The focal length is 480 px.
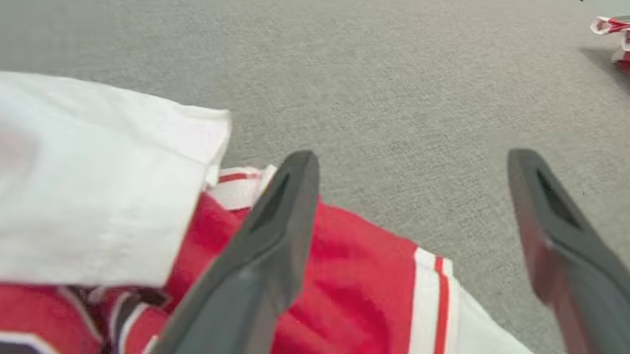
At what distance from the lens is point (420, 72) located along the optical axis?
0.32 m

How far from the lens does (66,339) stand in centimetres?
11.9

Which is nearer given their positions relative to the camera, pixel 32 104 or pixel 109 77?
pixel 32 104

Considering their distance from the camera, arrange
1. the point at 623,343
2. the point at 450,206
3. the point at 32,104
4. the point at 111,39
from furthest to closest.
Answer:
the point at 111,39, the point at 450,206, the point at 32,104, the point at 623,343

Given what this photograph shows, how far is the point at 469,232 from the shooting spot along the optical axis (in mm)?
229

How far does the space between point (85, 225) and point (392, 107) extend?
0.654 ft

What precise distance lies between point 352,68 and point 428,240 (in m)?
0.14

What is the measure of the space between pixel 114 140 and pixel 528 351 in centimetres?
16.7

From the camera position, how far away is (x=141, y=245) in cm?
12.7

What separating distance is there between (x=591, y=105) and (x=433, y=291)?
254mm

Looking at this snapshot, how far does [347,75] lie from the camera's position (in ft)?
1.01

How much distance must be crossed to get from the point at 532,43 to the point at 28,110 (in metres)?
0.38

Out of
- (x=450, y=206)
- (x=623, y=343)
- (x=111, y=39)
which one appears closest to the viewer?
(x=623, y=343)

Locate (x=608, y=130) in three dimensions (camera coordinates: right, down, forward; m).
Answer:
(0.210, -0.032, 0.312)

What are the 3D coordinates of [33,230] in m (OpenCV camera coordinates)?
(-0.060, 0.011, 0.121)

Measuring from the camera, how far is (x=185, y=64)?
29.6cm

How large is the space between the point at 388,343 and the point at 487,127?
7.04 inches

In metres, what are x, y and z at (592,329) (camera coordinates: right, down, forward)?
(0.038, 0.022, 0.063)

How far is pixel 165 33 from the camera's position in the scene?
32.0cm

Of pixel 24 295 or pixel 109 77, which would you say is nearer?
pixel 24 295

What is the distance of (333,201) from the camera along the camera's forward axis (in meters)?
0.23

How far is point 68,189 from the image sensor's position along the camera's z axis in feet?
0.41

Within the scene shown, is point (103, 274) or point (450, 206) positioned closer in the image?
point (103, 274)
